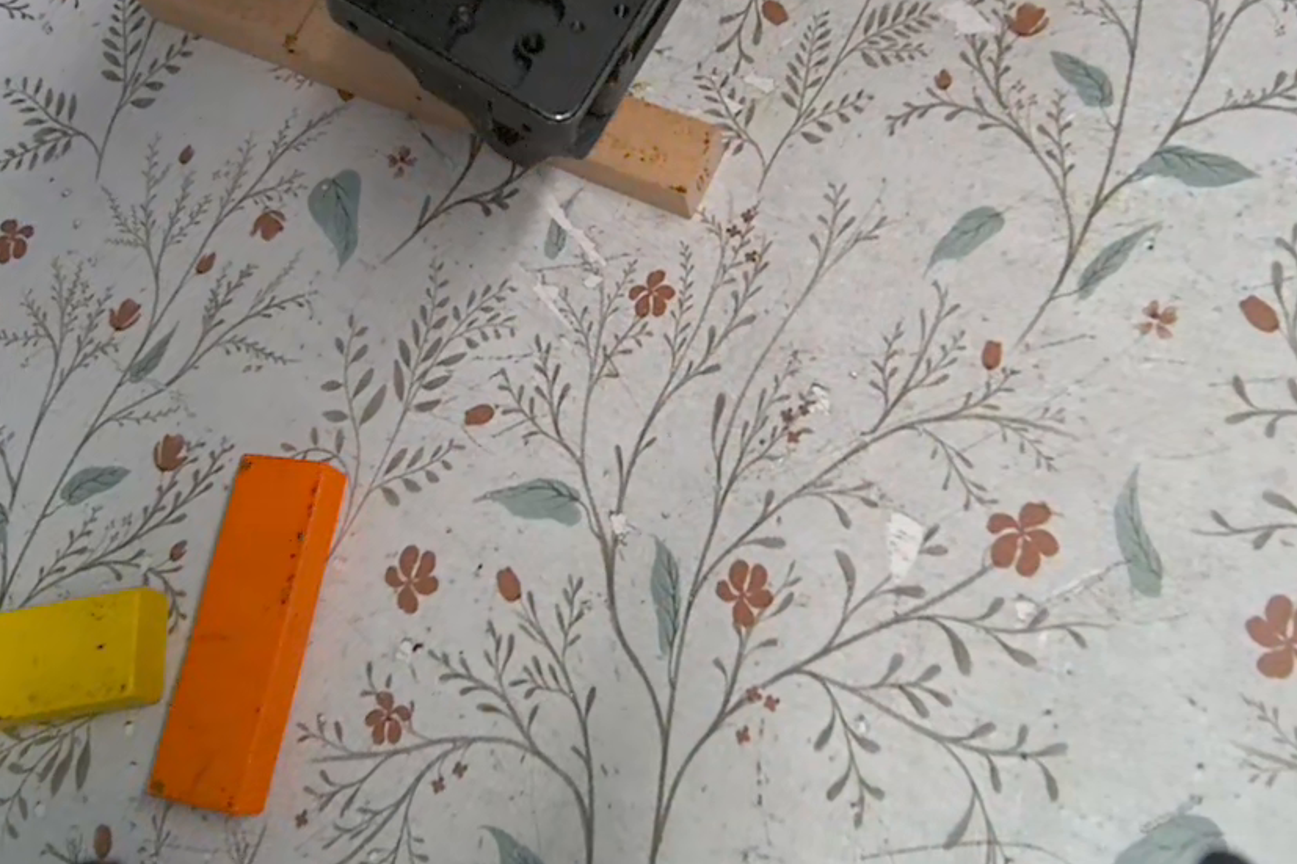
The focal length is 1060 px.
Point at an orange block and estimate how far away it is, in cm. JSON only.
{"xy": [286, 500], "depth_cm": 30.3}
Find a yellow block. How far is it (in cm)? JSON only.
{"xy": [66, 657], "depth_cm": 29.8}
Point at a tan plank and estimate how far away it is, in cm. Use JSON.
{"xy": [651, 162], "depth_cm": 32.2}
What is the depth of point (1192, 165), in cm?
30.3
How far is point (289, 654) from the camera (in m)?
0.292
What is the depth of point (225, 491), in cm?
32.4
